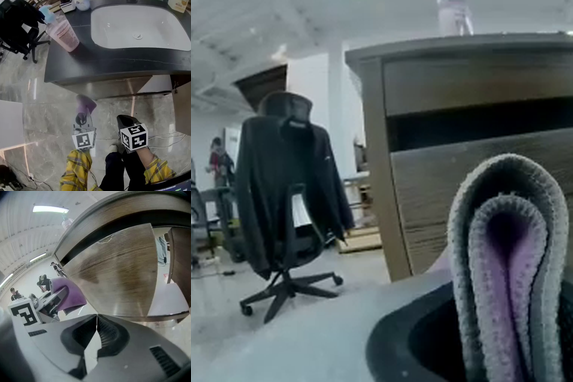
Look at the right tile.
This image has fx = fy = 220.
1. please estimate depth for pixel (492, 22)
2404mm
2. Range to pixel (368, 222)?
2847mm
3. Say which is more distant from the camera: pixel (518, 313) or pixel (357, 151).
pixel (357, 151)
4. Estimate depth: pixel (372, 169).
195mm
